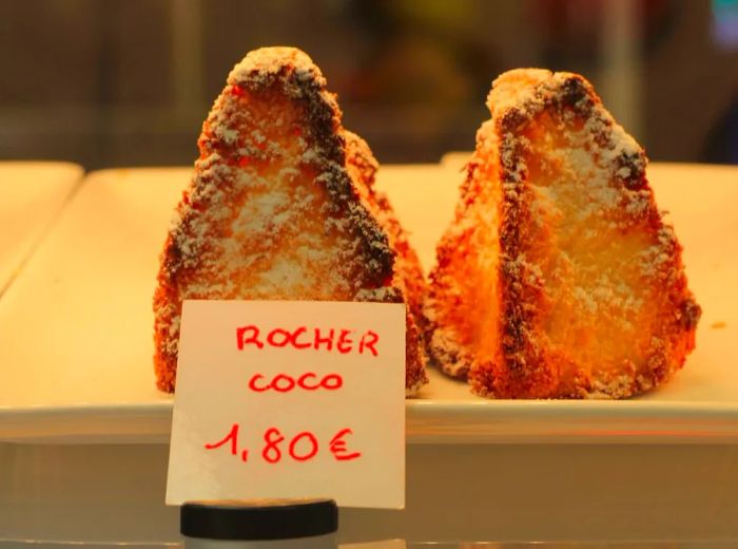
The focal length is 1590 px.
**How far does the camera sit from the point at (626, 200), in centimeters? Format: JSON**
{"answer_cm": 39.1}

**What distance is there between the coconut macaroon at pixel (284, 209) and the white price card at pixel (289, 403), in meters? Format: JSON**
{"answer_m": 0.058}

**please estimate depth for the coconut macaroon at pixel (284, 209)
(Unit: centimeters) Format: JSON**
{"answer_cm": 37.8}

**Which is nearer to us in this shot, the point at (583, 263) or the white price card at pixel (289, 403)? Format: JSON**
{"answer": "white price card at pixel (289, 403)"}

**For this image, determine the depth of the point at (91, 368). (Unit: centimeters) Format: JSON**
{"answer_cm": 40.5}

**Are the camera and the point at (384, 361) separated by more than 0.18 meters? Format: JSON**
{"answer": true}

